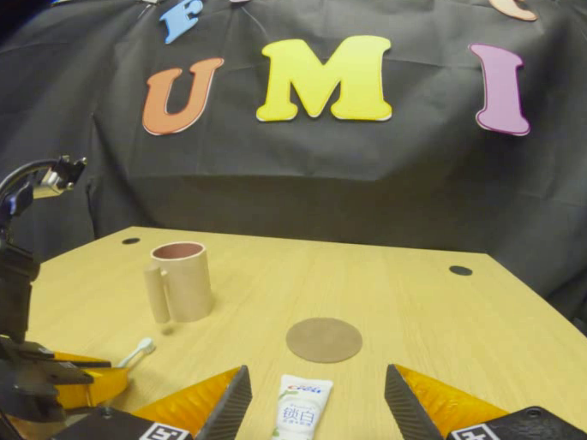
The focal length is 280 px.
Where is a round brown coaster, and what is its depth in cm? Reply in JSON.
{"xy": [322, 338], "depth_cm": 30.6}
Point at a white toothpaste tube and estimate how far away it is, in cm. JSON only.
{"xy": [303, 394], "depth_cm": 20.4}
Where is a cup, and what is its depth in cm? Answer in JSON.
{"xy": [177, 272], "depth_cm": 28.1}
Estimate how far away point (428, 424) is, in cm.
7.8
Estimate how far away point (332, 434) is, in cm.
17.5
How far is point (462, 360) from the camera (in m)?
0.262
